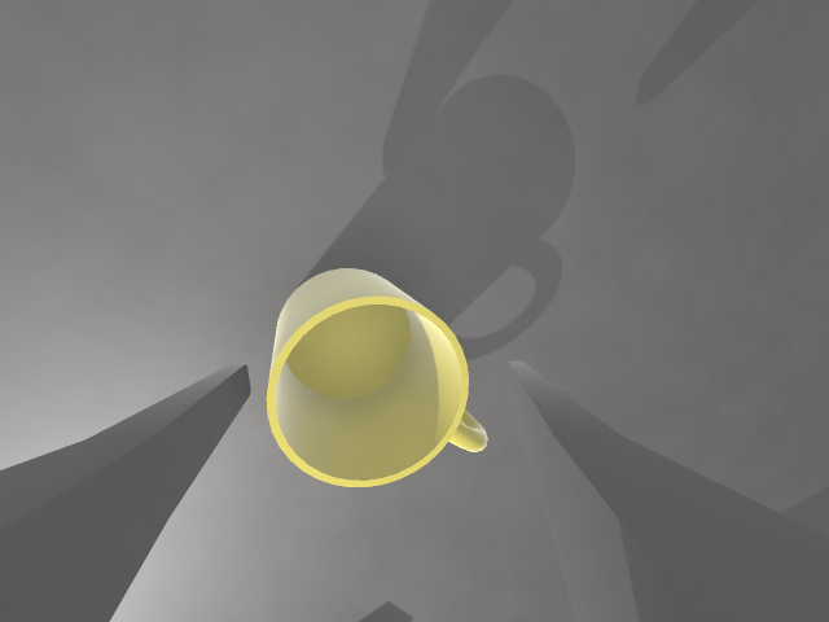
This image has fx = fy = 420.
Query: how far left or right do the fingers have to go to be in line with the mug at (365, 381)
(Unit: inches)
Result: left by 0.6 in
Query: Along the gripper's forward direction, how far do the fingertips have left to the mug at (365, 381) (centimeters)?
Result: 8.0 cm
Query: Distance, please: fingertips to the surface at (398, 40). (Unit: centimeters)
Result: 16.8 cm
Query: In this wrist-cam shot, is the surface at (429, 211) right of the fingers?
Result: yes
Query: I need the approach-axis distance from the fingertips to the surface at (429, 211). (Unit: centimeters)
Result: 10.2 cm
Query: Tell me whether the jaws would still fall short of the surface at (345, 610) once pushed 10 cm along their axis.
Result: no
